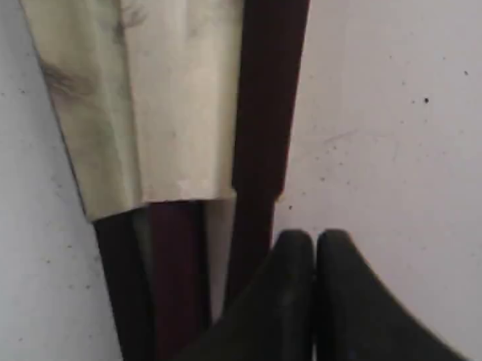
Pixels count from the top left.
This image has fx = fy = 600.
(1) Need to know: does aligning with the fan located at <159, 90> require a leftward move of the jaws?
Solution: yes
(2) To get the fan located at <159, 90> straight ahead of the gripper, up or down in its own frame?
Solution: up
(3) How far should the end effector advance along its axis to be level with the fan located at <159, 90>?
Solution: 3.6 cm
